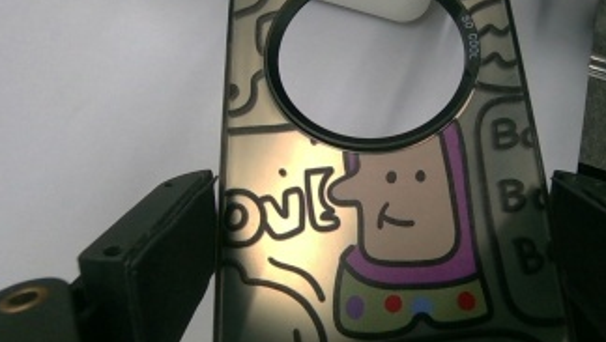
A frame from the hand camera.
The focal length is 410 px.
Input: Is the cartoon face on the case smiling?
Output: Yes, it has a small smile.
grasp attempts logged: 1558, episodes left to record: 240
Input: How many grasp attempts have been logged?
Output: 1558 grasp attempts have been logged.
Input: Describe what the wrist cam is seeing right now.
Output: A phone case with a cartoon print sits between two black gripper fingers, over a plain whitish surface. The print shows a simple smiling face with a purple hood and a green collar with colored dots. There is a big round opening near the top of the case, and thick dark doodle lines cover the rest.
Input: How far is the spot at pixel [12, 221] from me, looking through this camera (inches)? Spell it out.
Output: nine inches
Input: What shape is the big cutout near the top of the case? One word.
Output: Round
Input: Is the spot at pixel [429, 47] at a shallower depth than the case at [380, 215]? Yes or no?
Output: no
